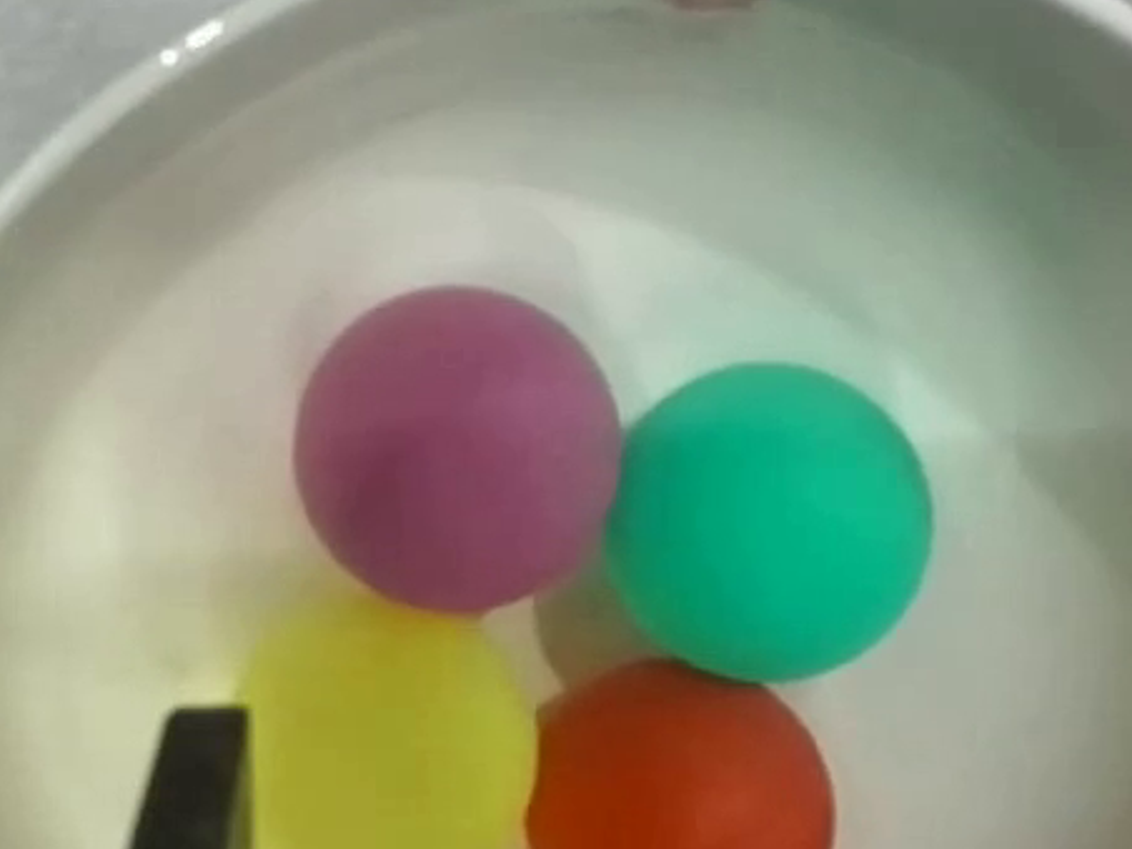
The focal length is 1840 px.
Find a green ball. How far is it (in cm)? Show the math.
Pixel: (770, 519)
Edges: (738, 677), (805, 368)
Apparent size = √((805 − 738)² + (677 − 368)²) = 316 px
Actual size ≈ 3.8 cm
Depth = focal length × actual size ÷ apparent size = 1840 × 3.8 ÷ 316 = 22.1 cm
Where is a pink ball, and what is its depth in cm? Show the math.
Pixel: (459, 419)
Edges: (458, 286), (458, 612)
Apparent size = 612 − 286 = 326 px
Actual size ≈ 3.9 cm
Depth = focal length × actual size ÷ apparent size = 1840 × 3.9 ÷ 326 = 22.0 cm
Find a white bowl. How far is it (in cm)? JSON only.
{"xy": [727, 111], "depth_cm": 21.3}
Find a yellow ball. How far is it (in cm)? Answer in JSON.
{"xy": [381, 694], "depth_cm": 22.3}
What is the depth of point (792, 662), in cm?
21.9
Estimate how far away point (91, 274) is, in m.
0.206
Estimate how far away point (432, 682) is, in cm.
22.3
